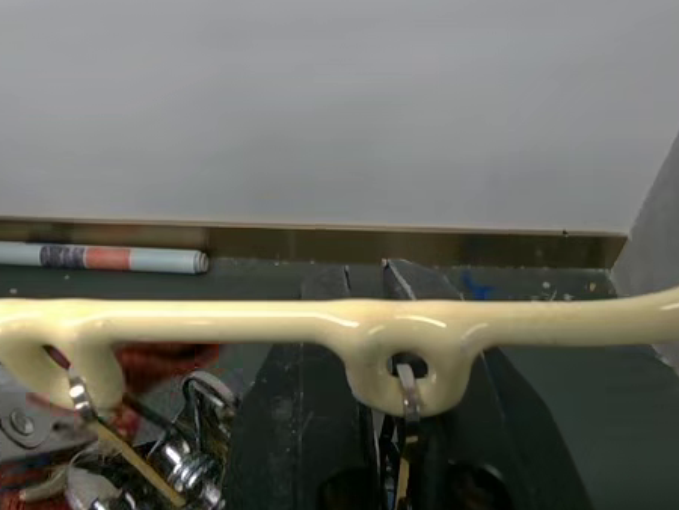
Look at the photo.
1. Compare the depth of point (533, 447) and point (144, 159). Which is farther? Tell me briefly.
I think point (144, 159).
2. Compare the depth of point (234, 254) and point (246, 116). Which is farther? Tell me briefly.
I think point (234, 254).
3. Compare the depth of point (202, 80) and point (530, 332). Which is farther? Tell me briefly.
I think point (202, 80).
